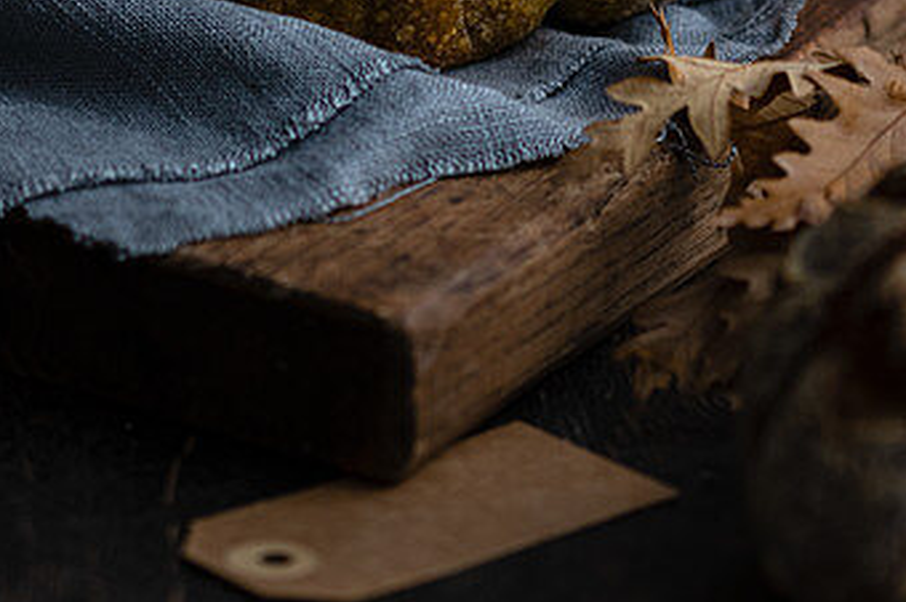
Side to side, the width of the dried oak leaf near (768, 182) is about five centimetres.
At its longest, the kraft paper tag near (417, 520) measures roughly nine centimetres.
Measured point to point, the gray linen cloth near (134, 67) and the kraft paper tag near (417, 520) are thirteen centimetres apart.
